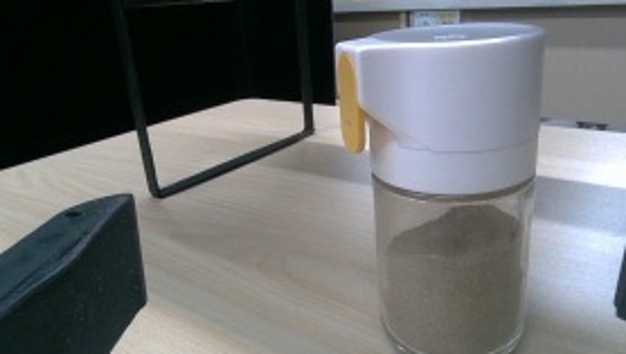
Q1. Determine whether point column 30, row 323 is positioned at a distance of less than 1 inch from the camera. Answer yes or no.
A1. No.

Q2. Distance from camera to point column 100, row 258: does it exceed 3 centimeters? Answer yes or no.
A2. Yes.

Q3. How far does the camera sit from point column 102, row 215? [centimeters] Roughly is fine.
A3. 8 centimeters.

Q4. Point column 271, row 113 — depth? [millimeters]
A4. 689 millimeters.

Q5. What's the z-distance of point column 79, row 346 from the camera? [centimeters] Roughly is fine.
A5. 7 centimeters.

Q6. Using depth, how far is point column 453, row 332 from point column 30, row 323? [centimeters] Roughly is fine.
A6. 17 centimeters.

